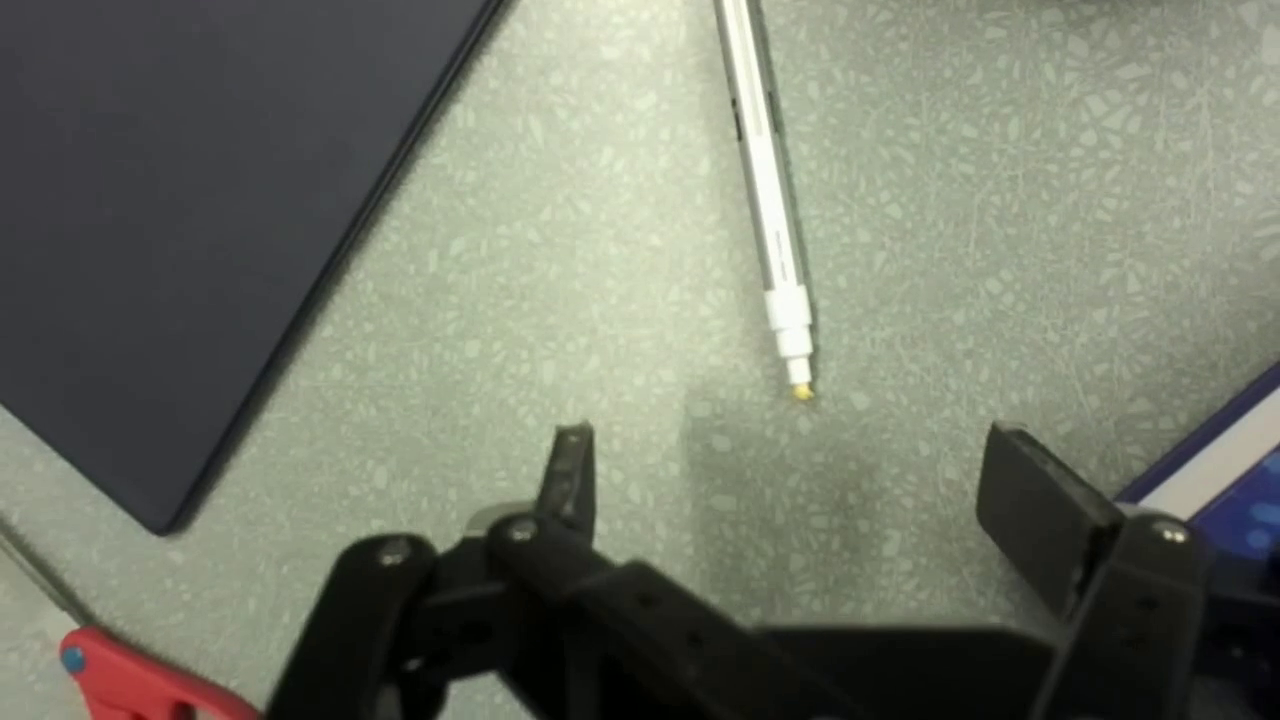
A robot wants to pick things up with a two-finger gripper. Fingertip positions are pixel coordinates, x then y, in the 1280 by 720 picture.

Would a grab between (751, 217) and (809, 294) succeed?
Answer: No

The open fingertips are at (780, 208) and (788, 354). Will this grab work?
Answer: No

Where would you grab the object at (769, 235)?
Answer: [[719, 264], [842, 236]]

